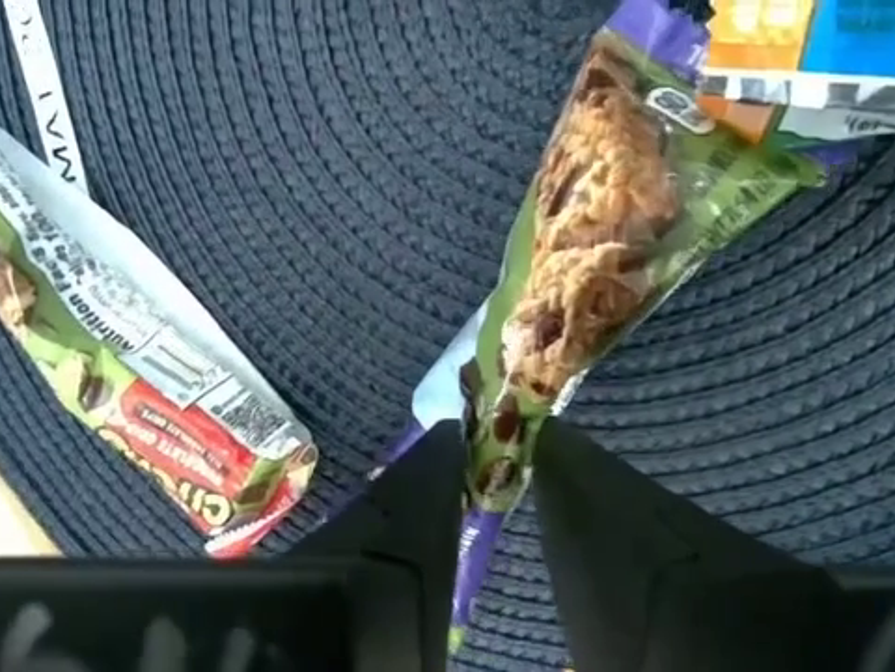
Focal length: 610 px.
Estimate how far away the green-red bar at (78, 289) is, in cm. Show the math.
True span ≈ 3.4 cm
Opposite edges: (21, 346), (134, 235)
Span in the image = √((134 - 21)² + (346 - 235)²) = 158 px
Distance = focal length × true span / span in the image = 610 × 3.4 / 158 = 13.1 cm
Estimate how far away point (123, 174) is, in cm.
14.4
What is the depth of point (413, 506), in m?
0.071
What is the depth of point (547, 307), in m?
0.102
